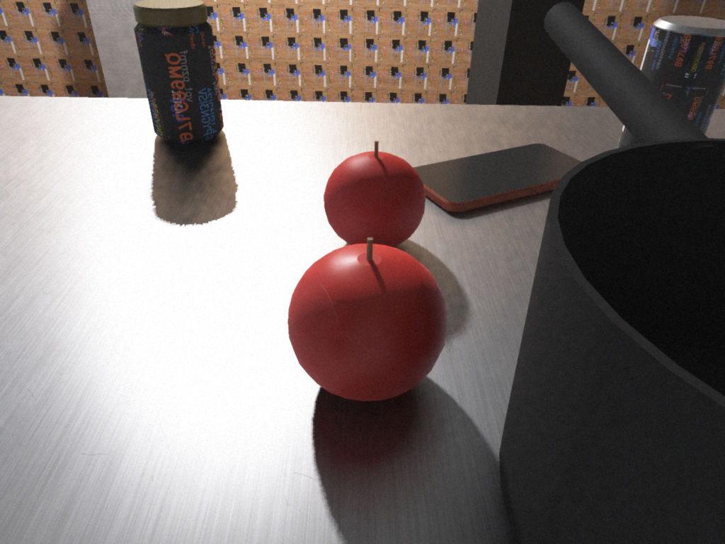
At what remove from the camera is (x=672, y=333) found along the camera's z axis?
0.949ft

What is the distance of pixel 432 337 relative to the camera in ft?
0.762

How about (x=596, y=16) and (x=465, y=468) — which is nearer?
(x=465, y=468)

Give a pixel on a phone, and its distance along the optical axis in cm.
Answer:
(494,176), 45.9 cm

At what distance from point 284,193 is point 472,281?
179 millimetres

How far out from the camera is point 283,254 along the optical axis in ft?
1.202

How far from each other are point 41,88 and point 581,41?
3773 mm

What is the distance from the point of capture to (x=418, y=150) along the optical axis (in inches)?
20.71

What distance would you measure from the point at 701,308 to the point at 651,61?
267 mm

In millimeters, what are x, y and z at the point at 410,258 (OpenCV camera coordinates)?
(22, -6, 248)

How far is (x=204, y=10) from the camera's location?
48.7cm

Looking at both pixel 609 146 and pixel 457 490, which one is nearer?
pixel 457 490

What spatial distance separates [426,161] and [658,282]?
0.888 feet

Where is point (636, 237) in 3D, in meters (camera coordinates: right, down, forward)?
(0.127, -0.016, 0.255)

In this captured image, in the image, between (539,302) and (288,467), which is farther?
(288,467)

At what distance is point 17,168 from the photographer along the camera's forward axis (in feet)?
1.551

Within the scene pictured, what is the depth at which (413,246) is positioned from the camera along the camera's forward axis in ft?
1.243

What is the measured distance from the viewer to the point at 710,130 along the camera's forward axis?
1.941 ft
